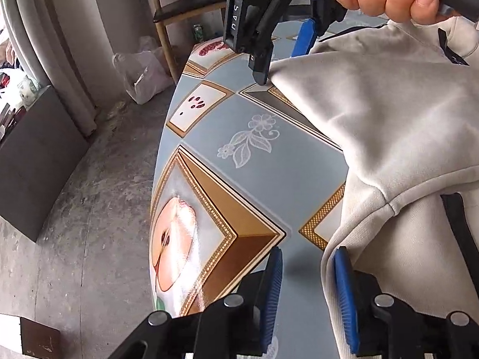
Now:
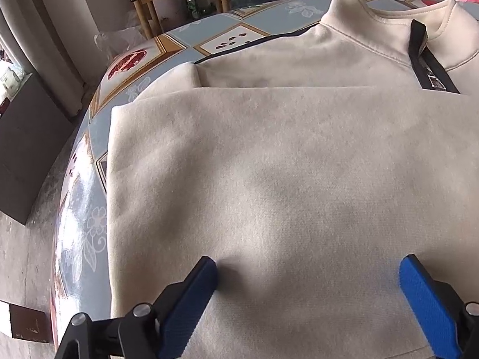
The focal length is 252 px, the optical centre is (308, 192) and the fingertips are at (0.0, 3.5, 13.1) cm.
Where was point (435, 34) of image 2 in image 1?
[449, 36]
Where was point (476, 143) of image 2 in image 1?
out of view
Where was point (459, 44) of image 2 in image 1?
[465, 43]
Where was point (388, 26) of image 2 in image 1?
[426, 31]
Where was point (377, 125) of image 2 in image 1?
[448, 81]
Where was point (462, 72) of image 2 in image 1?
[471, 58]
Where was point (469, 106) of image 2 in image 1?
out of view
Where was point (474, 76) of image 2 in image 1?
out of view
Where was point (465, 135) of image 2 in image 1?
out of view
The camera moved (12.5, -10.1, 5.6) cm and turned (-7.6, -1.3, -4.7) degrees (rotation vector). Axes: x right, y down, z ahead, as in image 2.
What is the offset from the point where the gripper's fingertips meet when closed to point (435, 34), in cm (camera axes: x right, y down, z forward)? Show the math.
Match in image 1: (449, 36)
Lens distortion: too large to triangulate
Depth ≈ 20.7 cm
Right of the camera ≈ 13.7 cm
Down from the camera ≈ -17.1 cm
From the fingertips = (right, down, depth) - fingertips = (13.7, -17.1, 20.7) - (0.0, 3.5, 13.1) = (13.7, -20.6, 7.6) cm
Between the fingers? no
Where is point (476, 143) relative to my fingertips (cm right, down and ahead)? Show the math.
Match in image 1: out of view, so can't triangulate
Depth ≈ 14.7 cm
Right of the camera ≈ 11.9 cm
Down from the camera ≈ -3.5 cm
From the fingertips = (right, down, depth) - fingertips = (11.9, -3.5, 14.7) - (0.0, 3.5, 13.1) = (11.9, -7.0, 1.6) cm
Between the fingers? no
